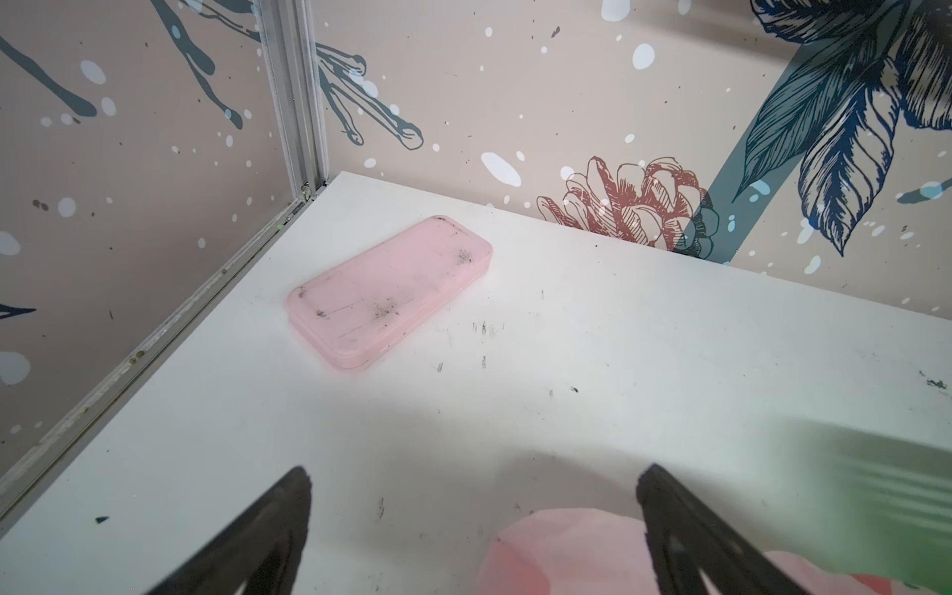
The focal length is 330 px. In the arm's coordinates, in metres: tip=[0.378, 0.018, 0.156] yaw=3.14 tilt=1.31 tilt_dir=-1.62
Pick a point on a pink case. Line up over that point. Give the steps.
Pink case: at (355, 308)
Spot straight below the gripper: (426, 587)
Offset right in the image ≈ -0.077 m
Offset up in the image ≈ 0.163 m
Image right, in the arm's axes = (cos(yaw), sin(yaw)) = (cos(3.14), sin(3.14)) = (-1.000, 0.002)
Image up, in the arm's axes = (-sin(yaw), cos(yaw)) = (-0.002, -1.000)
Move = offset right × image right + offset up × image up = -0.077 × (-1.000, 0.002) + 0.163 × (-0.002, -1.000) = (0.077, -0.163) m
Target = tip + move = (0.378, 0.018) + (0.077, -0.163) = (0.455, -0.145) m
Length of the move = √(0.077² + (-0.163)²) = 0.180 m
Lined up before the move (within 0.02 m)? 0.180 ≥ 0.02, so no
